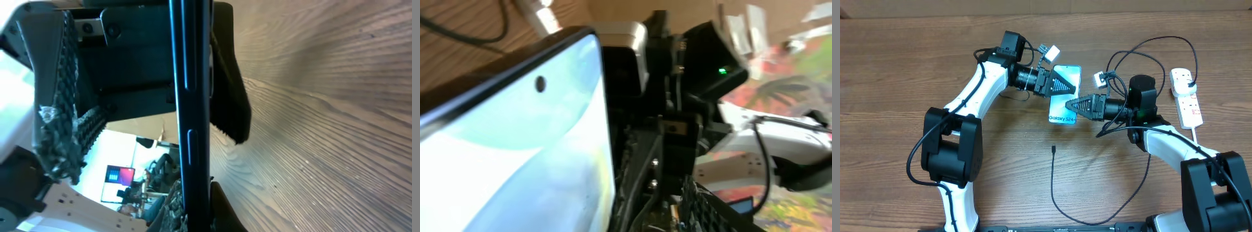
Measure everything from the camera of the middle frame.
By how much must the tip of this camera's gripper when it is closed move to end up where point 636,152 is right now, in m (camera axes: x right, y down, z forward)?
(0.007, -0.012, 0.032)

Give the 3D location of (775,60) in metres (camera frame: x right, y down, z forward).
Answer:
(0.612, -0.231, 0.849)

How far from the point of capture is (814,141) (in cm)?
29.2

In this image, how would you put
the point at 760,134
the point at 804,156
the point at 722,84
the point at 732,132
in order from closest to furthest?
the point at 722,84, the point at 732,132, the point at 760,134, the point at 804,156

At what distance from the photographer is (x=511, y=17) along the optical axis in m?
0.347

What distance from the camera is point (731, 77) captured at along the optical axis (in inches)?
7.63

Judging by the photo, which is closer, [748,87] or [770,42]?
[770,42]

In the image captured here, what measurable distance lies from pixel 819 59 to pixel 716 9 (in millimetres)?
506

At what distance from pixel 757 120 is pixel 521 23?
0.411 m

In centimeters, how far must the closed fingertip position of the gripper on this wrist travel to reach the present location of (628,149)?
3.7

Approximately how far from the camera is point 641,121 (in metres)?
0.154

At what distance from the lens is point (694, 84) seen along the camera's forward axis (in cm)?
19.7

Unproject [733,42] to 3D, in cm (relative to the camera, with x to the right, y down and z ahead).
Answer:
(40.4, -28.1, 78.6)

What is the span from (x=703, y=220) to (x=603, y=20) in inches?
31.31

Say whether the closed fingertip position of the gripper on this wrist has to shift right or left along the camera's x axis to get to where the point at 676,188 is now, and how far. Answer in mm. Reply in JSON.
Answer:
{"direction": "right", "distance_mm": 41}

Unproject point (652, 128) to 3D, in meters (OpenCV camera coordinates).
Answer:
(0.018, 0.008, 0.144)

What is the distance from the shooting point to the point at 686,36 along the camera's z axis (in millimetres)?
194

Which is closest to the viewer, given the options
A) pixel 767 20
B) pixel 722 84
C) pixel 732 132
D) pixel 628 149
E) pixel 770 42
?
pixel 628 149

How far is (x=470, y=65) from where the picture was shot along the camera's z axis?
25.5 cm

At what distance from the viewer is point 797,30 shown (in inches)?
29.59

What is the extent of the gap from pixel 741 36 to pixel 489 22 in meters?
0.802

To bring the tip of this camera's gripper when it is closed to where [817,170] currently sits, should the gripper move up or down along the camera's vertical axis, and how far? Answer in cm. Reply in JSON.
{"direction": "down", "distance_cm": 4.8}

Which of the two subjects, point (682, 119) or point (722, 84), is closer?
point (682, 119)

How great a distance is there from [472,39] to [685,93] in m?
0.274

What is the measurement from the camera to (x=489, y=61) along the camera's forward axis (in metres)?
0.284

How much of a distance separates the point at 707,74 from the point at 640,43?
0.325ft

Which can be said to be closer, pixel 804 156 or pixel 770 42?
pixel 804 156
